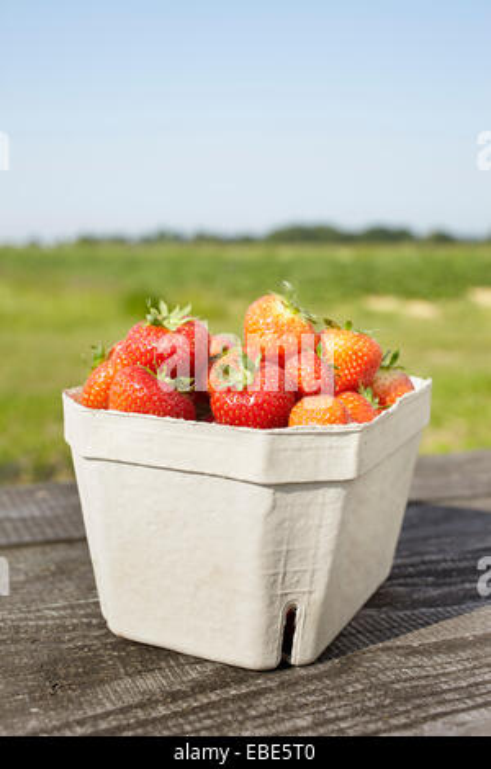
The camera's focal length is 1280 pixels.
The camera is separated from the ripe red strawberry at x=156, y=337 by 0.498 m.
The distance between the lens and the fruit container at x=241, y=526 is 0.467 m.
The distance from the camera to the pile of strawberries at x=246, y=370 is 0.481 m.
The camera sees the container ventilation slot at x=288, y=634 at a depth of 0.495 m.
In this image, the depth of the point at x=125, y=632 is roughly 0.500 m.
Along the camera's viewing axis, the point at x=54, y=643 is 0.494 m out.
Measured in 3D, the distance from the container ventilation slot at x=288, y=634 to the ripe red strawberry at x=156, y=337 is 0.125 m.
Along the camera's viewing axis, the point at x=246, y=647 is 0.481 m out.
